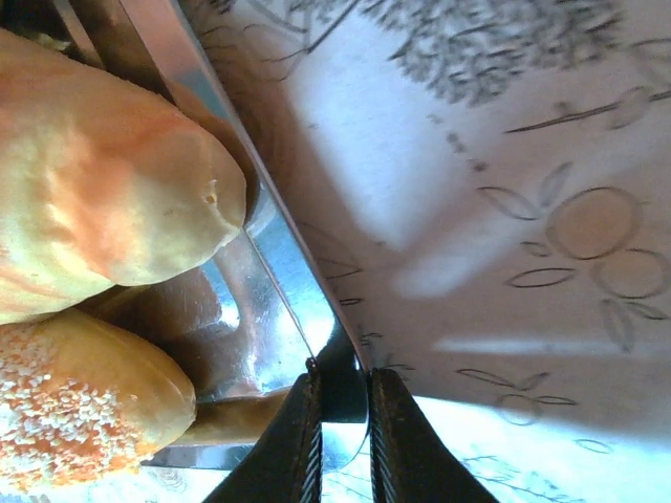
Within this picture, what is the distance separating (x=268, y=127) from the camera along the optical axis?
88mm

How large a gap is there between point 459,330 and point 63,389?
0.107 meters

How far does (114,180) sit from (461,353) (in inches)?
2.88

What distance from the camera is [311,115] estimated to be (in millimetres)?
82

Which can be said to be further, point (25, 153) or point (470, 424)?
point (470, 424)

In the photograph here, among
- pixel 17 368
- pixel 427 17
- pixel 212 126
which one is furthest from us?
pixel 17 368

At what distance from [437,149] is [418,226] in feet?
0.050

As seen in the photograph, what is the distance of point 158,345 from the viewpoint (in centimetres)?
13.6

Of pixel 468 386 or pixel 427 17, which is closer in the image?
pixel 427 17

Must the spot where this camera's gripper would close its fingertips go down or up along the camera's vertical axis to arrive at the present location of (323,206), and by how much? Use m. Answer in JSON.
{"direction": "up", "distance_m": 0.043}

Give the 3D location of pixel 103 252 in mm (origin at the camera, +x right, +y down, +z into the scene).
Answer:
(-42, -1, 73)

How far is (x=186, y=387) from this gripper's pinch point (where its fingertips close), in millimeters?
60

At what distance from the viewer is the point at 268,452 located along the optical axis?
0.065 m

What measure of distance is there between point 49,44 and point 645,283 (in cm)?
13.3

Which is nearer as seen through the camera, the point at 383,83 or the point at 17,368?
the point at 383,83

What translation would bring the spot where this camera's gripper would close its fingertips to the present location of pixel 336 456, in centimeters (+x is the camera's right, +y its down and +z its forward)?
(-0.2, 1.9, 0.8)

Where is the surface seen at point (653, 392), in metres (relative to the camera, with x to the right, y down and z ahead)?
(0.053, 0.023, 0.068)

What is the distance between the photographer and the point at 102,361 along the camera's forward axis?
11.6cm

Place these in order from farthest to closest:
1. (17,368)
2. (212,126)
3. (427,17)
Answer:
(17,368), (212,126), (427,17)

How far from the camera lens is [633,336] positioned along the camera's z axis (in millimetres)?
67

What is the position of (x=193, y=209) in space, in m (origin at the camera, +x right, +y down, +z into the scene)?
(-0.026, -0.008, 0.073)

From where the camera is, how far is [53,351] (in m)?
0.113

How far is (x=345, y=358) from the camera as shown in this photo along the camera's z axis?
0.092 meters

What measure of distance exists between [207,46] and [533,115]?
68 mm

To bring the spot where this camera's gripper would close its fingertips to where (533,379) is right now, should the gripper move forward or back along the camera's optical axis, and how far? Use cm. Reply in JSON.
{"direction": "back", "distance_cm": 1.7}

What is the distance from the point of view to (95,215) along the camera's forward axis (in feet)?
0.232

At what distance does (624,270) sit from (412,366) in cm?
4.6
